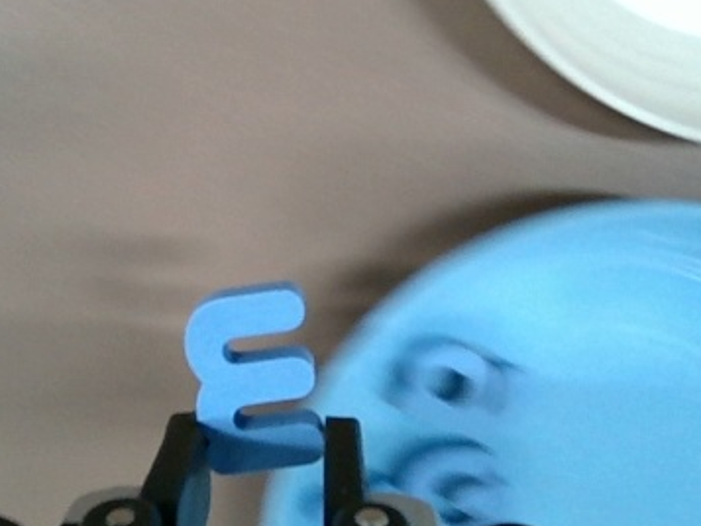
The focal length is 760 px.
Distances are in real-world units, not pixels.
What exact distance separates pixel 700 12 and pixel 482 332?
104 mm

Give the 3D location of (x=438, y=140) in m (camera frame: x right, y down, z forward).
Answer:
(0.024, -0.034, 0.210)

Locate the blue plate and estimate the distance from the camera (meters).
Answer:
(700, 422), 0.231 meters

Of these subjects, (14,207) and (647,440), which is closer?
(14,207)

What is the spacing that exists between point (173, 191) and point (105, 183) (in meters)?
0.019

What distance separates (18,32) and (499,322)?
15.2 cm

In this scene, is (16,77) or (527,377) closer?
(16,77)

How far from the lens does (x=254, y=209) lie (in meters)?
0.210

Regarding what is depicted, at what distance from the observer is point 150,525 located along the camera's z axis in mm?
121

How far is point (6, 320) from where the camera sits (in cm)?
21.0

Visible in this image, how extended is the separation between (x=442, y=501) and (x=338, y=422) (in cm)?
7.8

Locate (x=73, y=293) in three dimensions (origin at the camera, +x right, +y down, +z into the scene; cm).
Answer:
(-7.7, 0.8, 21.0)

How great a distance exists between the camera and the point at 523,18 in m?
0.181

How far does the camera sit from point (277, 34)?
0.654ft

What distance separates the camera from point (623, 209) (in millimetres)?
195

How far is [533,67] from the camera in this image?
208 millimetres

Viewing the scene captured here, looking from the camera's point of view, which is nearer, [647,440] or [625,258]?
[625,258]

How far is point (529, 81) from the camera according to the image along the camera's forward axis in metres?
0.209
